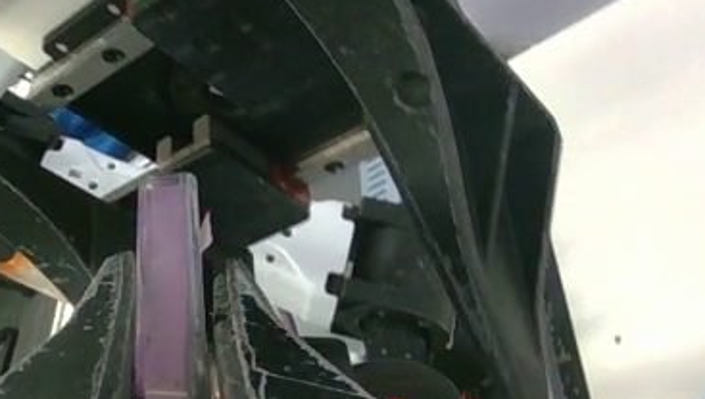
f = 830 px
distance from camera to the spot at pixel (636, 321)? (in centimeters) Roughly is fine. 54
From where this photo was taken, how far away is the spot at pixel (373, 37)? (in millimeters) 176
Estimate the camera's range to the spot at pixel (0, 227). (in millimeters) 222
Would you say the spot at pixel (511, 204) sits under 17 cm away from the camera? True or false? False
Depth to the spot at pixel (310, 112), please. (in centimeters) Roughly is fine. 23
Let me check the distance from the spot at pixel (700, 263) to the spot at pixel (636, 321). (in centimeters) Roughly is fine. 5
